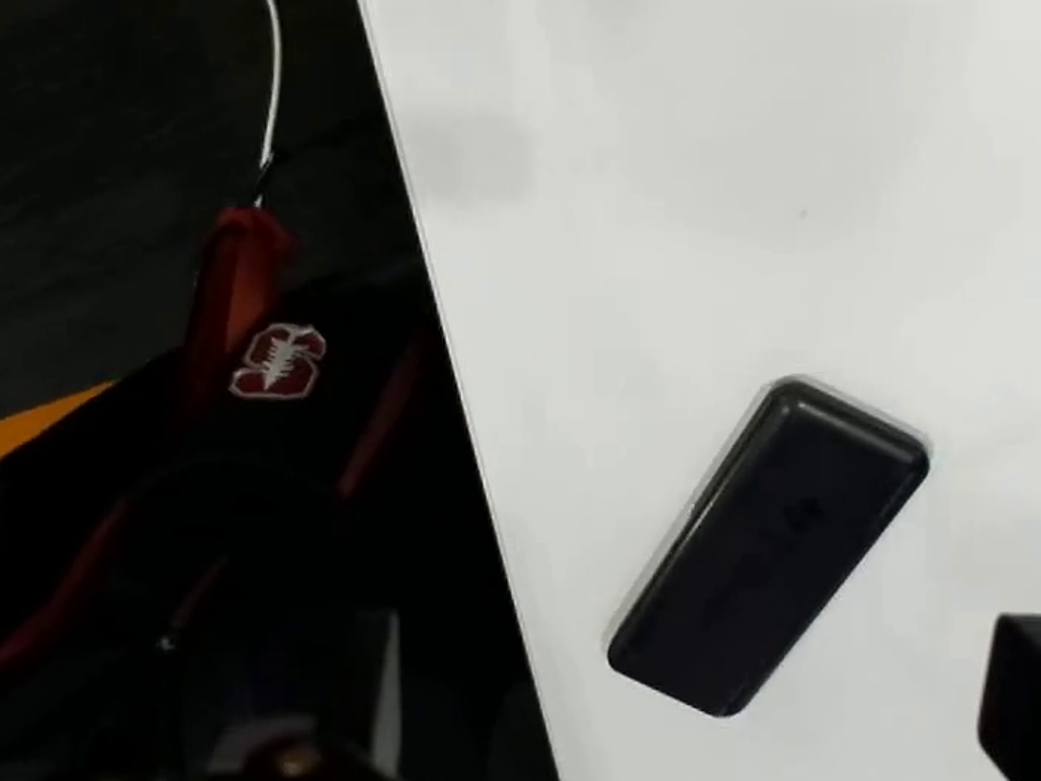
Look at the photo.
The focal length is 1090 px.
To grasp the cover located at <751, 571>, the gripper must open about 9 centimeters.
